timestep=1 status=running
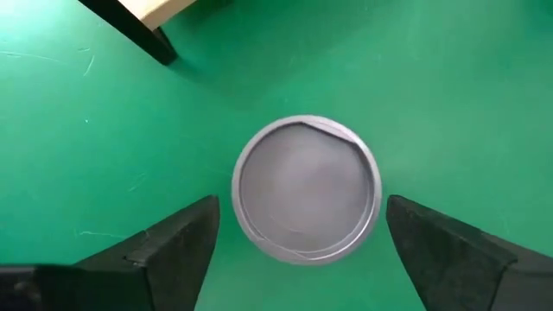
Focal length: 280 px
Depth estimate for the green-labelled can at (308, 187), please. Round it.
Approximately 12 cm

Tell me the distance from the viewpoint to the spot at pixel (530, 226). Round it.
Approximately 18 cm

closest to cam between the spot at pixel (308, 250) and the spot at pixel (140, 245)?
The spot at pixel (140, 245)

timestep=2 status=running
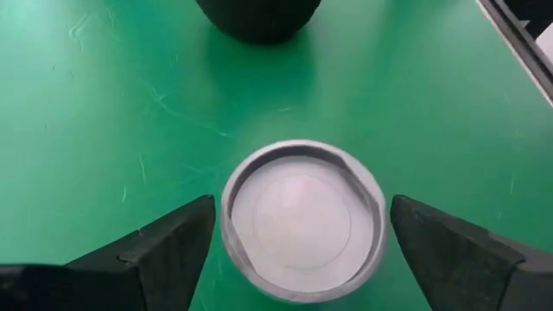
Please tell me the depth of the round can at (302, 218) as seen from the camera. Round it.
Approximately 11 cm

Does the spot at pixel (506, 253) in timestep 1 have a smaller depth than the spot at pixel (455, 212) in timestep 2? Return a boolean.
True

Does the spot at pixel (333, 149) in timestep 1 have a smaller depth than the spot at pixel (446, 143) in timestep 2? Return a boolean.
True

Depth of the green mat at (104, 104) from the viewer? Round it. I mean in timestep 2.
Approximately 17 cm

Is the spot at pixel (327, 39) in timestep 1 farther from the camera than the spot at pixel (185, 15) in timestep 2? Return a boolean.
False

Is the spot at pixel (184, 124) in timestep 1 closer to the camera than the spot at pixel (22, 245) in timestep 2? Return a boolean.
False

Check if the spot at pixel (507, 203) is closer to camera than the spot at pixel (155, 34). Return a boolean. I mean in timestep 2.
True

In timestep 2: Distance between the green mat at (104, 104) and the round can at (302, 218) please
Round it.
Approximately 14 cm

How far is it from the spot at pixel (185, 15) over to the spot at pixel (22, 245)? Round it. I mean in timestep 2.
Approximately 18 cm

